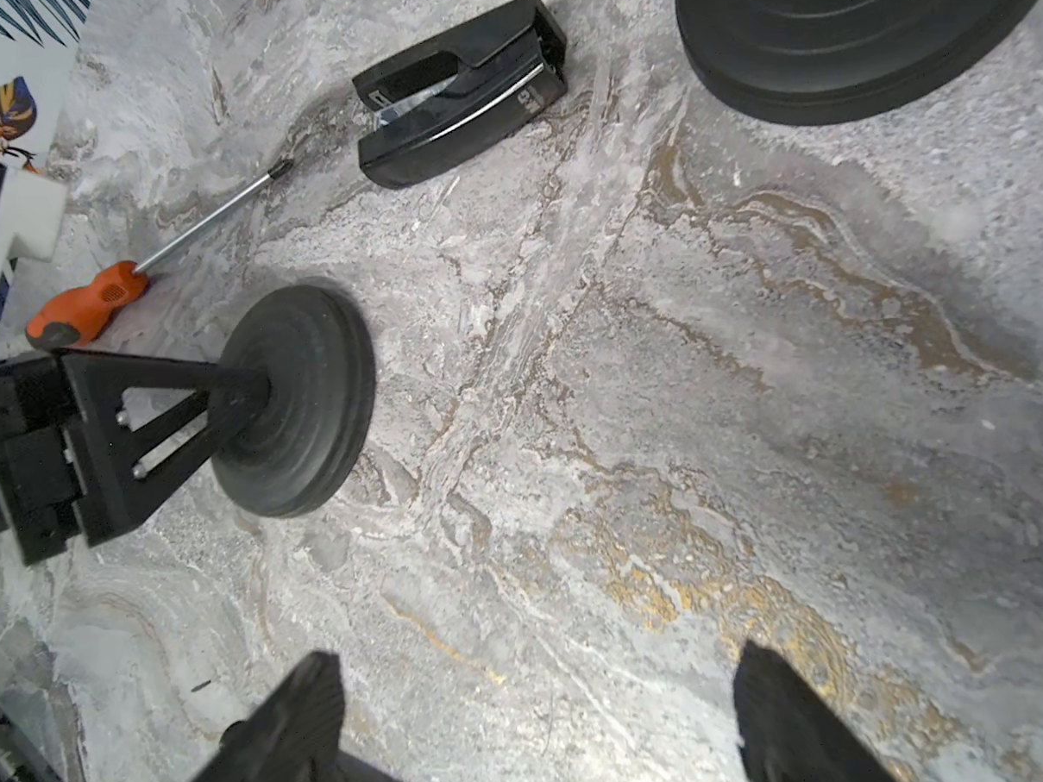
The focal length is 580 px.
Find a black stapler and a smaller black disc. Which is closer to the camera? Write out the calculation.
Black stapler: at (469, 84), depth ≈ 24.3 cm
Smaller black disc: at (285, 461), depth ≈ 27.1 cm
Comparison: 24.3 < 27.1
Closer to the camera: black stapler
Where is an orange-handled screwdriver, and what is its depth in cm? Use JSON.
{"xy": [72, 317], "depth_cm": 40.2}
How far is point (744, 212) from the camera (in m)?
0.20
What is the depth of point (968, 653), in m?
0.15
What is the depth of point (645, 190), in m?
0.22
